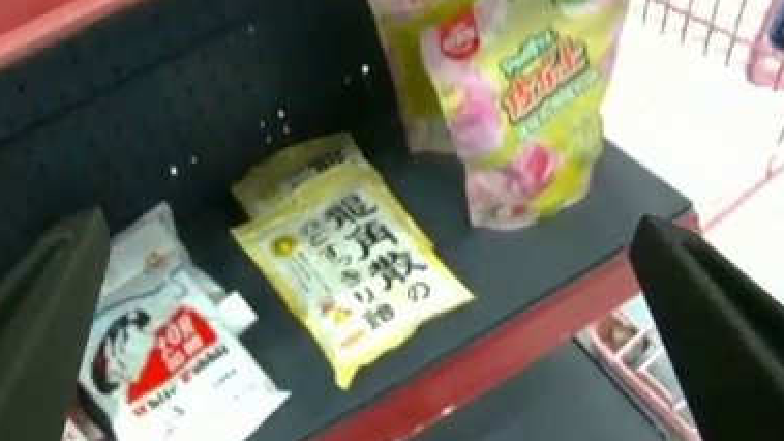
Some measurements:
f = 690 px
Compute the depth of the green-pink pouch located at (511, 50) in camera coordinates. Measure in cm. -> Roughly 51.1 cm from the viewpoint.
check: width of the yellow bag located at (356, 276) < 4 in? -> no
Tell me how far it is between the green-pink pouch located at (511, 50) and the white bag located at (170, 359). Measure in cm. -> Straight line: 35.5 cm.
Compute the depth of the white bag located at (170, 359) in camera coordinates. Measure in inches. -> Approximately 21.6 in.
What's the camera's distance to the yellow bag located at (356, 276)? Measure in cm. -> Looks like 57.8 cm.
